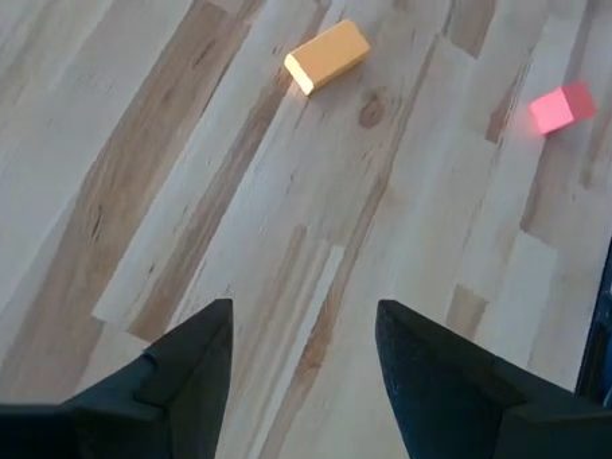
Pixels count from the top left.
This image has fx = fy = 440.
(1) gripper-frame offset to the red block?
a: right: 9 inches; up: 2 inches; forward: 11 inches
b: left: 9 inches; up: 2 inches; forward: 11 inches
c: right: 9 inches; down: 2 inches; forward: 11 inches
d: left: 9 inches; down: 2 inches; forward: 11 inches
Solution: a
